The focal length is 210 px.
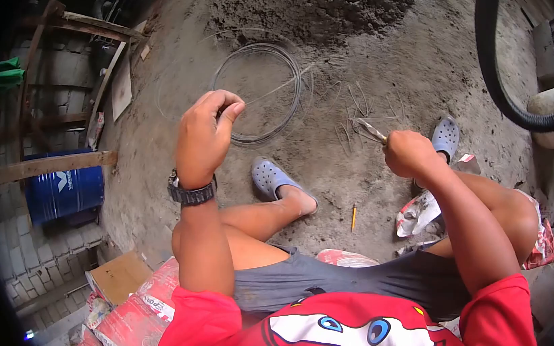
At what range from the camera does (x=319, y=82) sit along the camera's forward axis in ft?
2.30

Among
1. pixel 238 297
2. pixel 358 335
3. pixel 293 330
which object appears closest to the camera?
pixel 358 335

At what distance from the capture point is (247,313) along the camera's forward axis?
1.180ft

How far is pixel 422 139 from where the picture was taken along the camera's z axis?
279mm

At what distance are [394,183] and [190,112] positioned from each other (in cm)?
70.1

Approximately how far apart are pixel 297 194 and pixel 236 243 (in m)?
0.35

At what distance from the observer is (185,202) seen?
0.27 m

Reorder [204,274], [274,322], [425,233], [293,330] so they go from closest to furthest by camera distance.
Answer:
1. [293,330]
2. [274,322]
3. [204,274]
4. [425,233]

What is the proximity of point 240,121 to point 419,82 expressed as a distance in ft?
2.36

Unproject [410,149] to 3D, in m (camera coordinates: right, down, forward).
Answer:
(0.205, -0.035, 0.271)

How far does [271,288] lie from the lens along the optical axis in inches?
14.85

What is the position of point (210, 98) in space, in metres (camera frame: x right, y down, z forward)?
(-0.090, -0.097, 0.254)

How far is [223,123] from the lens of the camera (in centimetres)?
27.9

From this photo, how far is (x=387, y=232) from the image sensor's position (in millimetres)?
696

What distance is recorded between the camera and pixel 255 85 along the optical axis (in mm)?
790

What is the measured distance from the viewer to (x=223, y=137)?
271 millimetres

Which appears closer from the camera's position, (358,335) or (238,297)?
(358,335)

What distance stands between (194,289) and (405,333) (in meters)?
0.31

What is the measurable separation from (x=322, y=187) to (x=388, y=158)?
17.47 inches

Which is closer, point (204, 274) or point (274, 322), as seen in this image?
point (274, 322)

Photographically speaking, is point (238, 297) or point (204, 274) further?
point (238, 297)

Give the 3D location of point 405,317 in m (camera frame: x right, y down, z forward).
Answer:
(0.164, 0.197, 0.185)

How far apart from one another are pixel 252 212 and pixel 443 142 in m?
0.65
